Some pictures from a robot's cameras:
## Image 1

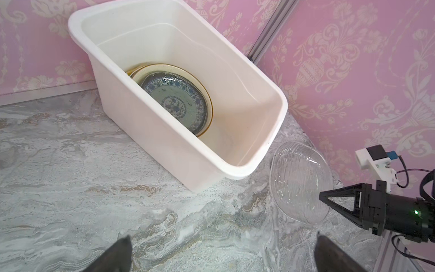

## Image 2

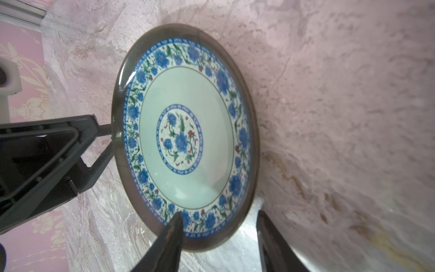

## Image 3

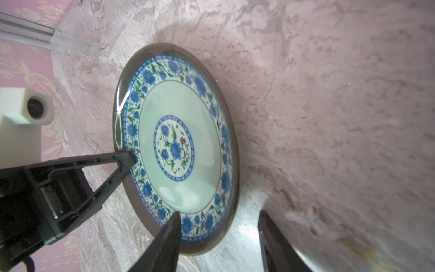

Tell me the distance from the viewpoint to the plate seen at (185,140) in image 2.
122 mm
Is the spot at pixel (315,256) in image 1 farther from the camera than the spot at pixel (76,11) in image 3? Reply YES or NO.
NO
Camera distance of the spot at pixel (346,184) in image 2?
72 mm
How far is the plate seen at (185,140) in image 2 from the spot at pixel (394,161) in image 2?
115 mm
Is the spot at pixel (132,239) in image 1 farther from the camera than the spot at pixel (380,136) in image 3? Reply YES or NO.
YES
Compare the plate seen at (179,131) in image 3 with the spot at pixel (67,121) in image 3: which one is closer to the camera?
the plate seen at (179,131) in image 3
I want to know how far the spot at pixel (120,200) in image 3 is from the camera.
217 mm
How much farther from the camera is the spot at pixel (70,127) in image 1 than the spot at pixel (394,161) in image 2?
307 mm
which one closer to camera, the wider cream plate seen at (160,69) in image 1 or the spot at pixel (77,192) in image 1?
the spot at pixel (77,192) in image 1
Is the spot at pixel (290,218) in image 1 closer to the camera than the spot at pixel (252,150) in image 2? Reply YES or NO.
NO
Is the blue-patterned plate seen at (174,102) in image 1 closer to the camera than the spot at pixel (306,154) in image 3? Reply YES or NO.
NO
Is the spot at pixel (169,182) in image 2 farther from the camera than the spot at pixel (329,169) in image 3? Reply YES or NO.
YES
